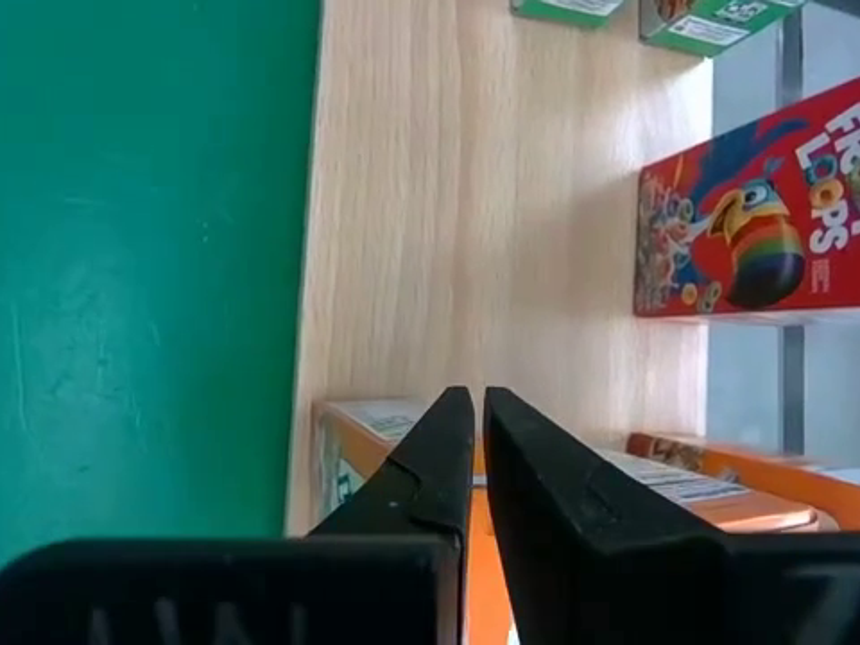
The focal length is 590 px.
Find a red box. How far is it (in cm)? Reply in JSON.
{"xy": [834, 212], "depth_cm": 18.3}
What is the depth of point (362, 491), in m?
0.068
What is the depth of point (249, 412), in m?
0.253
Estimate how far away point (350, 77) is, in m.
0.231
